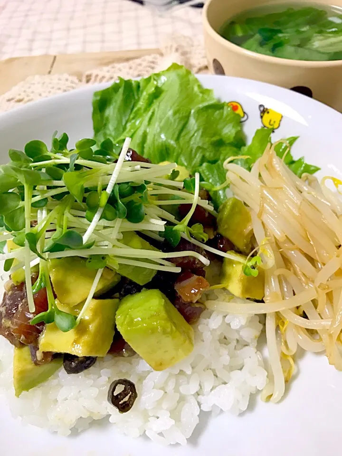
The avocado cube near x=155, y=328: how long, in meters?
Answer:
Looks like 0.030 meters.
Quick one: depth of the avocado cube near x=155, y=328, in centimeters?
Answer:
21.4 centimeters from the camera.
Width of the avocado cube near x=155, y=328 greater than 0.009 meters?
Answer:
yes
